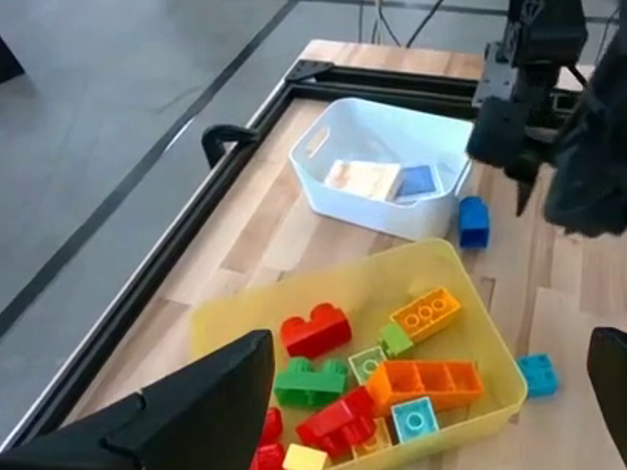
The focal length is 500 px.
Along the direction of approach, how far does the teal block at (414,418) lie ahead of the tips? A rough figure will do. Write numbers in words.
nine inches
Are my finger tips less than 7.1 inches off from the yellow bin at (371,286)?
nope
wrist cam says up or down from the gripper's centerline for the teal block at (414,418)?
down
